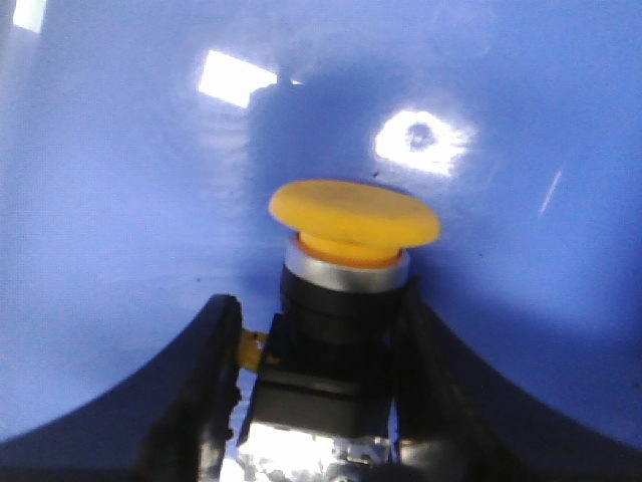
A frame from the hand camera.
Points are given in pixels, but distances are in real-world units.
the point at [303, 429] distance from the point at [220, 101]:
3.3 in.
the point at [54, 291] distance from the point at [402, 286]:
3.9 in.
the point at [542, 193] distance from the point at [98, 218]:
4.7 in.
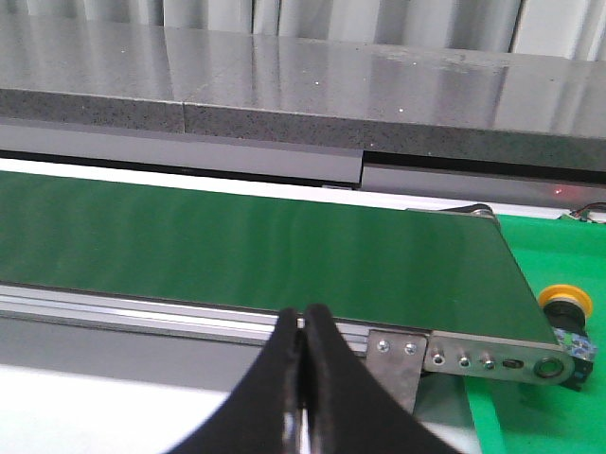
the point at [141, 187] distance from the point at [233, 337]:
7.3 in.
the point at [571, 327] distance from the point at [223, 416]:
13.5 in.
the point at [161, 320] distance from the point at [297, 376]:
8.9 in.
